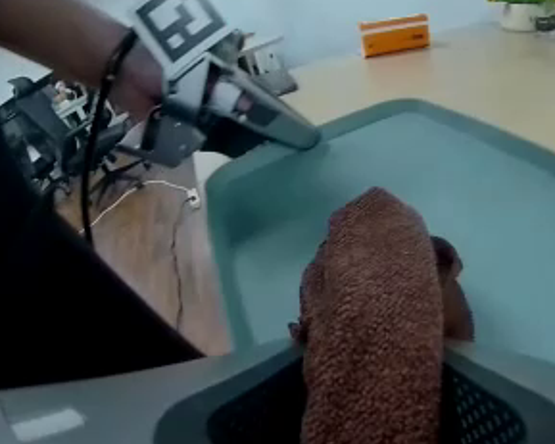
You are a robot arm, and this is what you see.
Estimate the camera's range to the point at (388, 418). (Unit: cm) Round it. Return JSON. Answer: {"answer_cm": 7}
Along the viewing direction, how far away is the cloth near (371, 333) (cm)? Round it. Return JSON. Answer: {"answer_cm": 8}
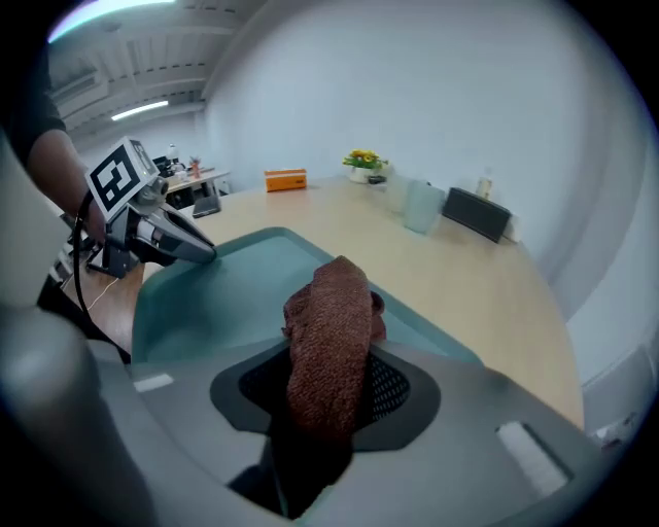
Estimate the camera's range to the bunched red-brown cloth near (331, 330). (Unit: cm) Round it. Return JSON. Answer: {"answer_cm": 8}
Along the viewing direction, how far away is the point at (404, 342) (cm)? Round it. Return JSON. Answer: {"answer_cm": 13}
